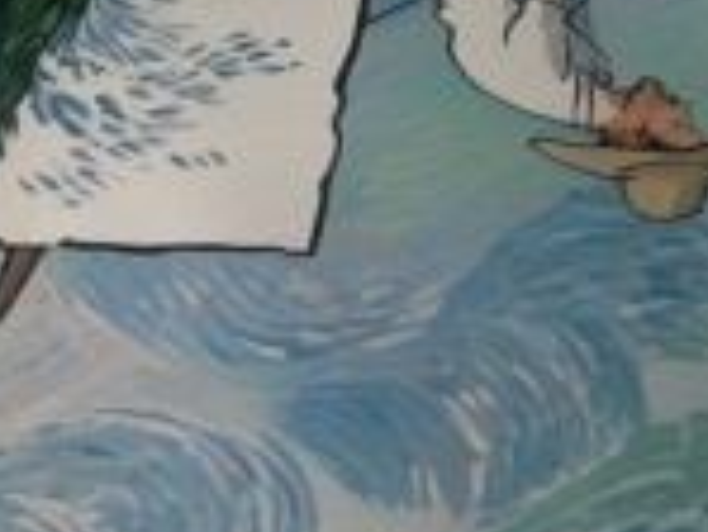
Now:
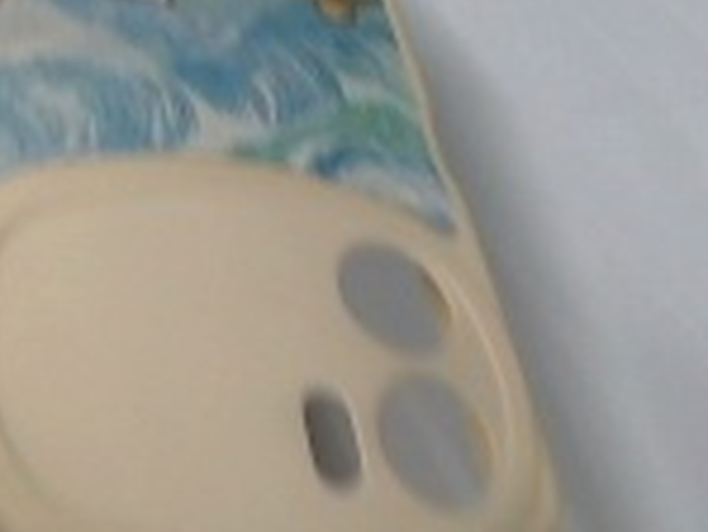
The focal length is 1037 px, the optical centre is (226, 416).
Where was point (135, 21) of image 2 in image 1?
moved
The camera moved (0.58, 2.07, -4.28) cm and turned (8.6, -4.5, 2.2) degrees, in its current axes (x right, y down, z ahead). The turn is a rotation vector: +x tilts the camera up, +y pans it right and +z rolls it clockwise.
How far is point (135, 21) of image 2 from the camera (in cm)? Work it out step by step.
Match in image 1: it moved, so can't triangulate
Depth: about 13.6 cm
